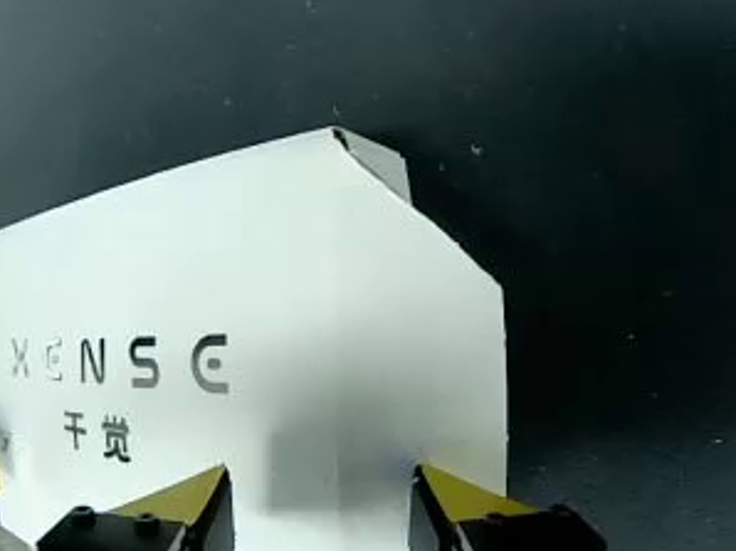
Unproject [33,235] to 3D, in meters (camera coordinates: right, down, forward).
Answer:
(-0.131, -0.017, 0.174)

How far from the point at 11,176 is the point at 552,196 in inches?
10.70

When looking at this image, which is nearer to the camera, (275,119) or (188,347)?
(188,347)

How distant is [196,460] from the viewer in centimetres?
13.1

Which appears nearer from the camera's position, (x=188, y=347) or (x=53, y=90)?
(x=188, y=347)

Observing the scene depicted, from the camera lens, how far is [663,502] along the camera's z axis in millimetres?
135

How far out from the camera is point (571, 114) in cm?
13.2

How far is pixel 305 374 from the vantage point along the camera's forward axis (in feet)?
0.39

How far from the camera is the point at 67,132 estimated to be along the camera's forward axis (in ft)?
0.70

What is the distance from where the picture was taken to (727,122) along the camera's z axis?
0.11 meters

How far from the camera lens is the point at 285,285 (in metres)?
0.12

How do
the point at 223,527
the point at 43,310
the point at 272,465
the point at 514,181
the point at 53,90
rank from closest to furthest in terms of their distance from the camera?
1. the point at 223,527
2. the point at 272,465
3. the point at 514,181
4. the point at 43,310
5. the point at 53,90

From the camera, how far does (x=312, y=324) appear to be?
11.9 centimetres

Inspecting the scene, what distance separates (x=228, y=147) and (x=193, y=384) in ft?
0.29

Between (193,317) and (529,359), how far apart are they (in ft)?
0.32

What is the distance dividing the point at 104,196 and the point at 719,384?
0.20 metres

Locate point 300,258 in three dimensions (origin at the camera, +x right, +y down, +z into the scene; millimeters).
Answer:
(-16, -4, 121)
